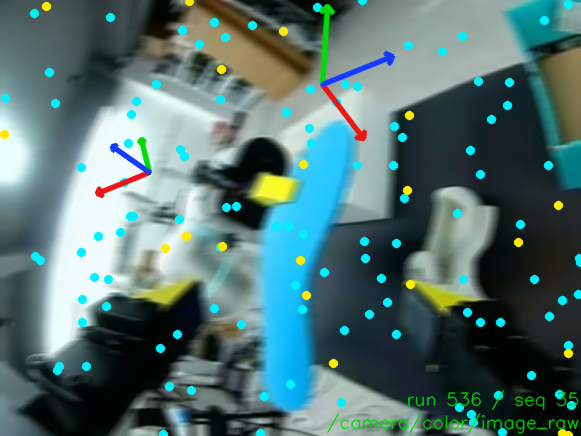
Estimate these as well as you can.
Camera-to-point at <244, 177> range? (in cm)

approx. 32.2 centimeters

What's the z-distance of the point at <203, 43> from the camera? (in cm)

approx. 304.8 centimeters

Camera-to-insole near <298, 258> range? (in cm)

approx. 20.2 centimeters

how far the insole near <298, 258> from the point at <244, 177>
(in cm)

approx. 15.3 centimeters

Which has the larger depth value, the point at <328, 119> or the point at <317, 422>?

the point at <317, 422>

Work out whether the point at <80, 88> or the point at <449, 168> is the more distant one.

the point at <80, 88>

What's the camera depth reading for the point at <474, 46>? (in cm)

approx. 124.9 centimeters

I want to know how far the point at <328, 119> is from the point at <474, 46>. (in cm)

approx. 138.0 centimeters

